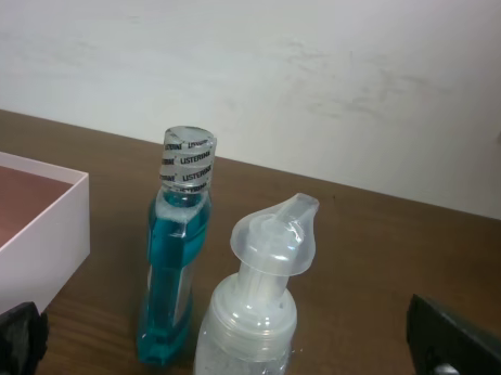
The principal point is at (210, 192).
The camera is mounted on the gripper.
camera frame is x right, y down, z forward. where is the mouthwash bottle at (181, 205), in inches? -> -0.7, 0.3, 8.2
